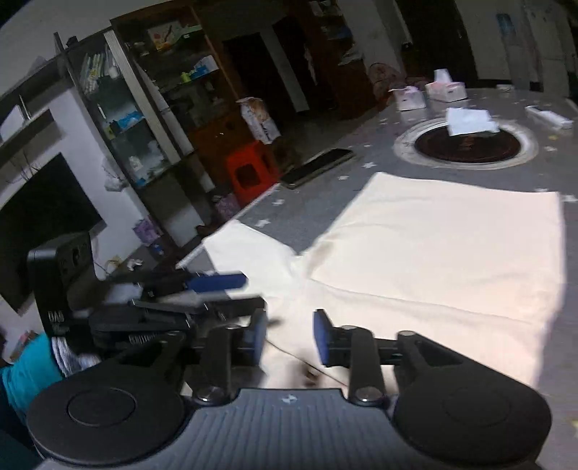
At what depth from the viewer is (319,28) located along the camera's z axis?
2758 mm

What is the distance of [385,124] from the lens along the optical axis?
633 millimetres

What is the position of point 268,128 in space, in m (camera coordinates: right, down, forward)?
(-0.180, -1.074, 2.199)

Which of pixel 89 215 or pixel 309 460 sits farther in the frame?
pixel 89 215

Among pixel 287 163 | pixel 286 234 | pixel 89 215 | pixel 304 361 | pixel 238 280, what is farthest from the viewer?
pixel 287 163

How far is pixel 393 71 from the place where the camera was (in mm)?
3171

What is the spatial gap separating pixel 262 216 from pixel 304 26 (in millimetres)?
3897

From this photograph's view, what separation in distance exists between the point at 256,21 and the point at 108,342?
528.6cm

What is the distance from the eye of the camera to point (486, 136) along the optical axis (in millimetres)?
397

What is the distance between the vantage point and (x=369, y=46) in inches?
123.56

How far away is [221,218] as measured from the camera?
6.391ft

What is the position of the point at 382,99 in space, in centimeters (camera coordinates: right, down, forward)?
(137.3, -220.3, 331.5)

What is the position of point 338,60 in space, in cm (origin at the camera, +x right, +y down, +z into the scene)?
(71.4, -274.3, 313.4)

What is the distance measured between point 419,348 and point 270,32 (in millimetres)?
5358

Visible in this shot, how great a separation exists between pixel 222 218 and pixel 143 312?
1.839m

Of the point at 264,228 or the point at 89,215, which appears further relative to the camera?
the point at 89,215

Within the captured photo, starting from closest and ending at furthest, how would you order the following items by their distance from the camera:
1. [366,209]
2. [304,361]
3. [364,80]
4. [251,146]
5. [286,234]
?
[304,361], [366,209], [286,234], [251,146], [364,80]

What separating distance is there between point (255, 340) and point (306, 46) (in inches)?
166.64

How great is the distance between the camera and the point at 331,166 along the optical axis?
0.520m

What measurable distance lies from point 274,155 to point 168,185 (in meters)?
0.937

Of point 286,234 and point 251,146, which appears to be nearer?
point 286,234

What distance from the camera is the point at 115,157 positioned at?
135.4 centimetres

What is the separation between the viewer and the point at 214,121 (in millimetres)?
2077
